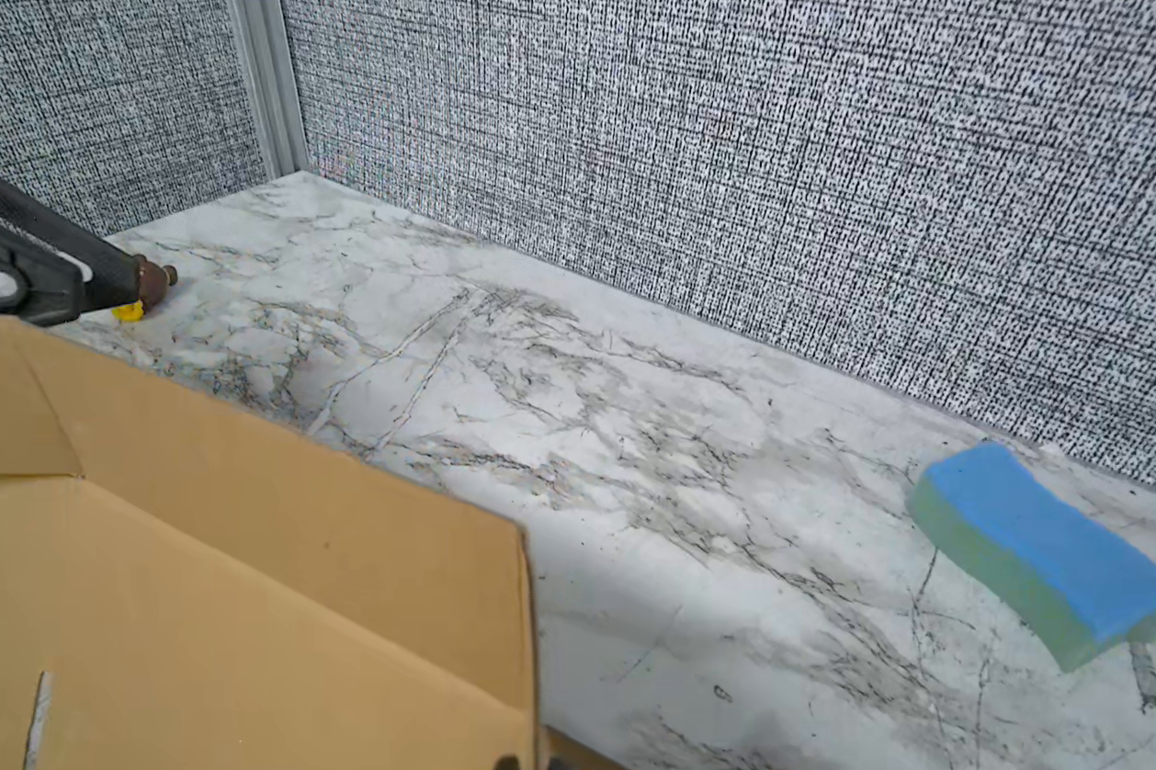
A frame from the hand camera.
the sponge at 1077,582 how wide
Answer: 6.0 centimeters
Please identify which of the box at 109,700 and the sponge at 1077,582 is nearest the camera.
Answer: the box
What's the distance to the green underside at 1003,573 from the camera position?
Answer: 31.5 centimeters
